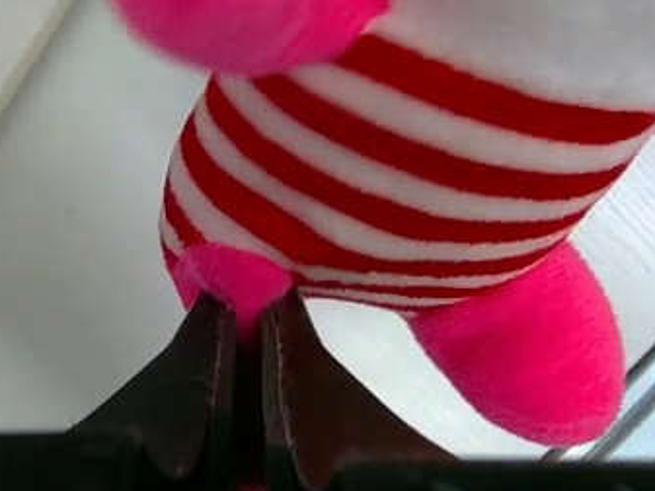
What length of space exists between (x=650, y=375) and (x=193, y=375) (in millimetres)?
425

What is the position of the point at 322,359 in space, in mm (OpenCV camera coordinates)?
(-1, 15, 104)

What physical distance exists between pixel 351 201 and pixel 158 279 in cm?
34.8

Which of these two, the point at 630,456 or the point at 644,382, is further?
the point at 644,382

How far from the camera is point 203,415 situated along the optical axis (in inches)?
3.29

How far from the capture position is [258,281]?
0.439 ft

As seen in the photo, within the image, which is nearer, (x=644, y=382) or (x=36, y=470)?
(x=36, y=470)

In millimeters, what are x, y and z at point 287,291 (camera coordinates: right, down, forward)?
(-7, 8, 136)

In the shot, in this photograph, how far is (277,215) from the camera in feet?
0.435

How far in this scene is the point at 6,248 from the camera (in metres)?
0.452

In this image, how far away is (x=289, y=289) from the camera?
13.7 cm

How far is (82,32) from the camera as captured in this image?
1.513 feet

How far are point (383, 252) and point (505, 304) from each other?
3.2 cm

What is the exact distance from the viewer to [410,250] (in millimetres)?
133

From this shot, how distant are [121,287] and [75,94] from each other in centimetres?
12.4

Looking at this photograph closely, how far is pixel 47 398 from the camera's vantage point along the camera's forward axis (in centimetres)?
44.9

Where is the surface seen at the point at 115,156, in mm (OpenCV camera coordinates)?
(-131, -55, 458)

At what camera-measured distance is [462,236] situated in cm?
13.0

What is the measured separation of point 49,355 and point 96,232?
79mm

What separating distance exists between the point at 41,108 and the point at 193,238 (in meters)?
0.362
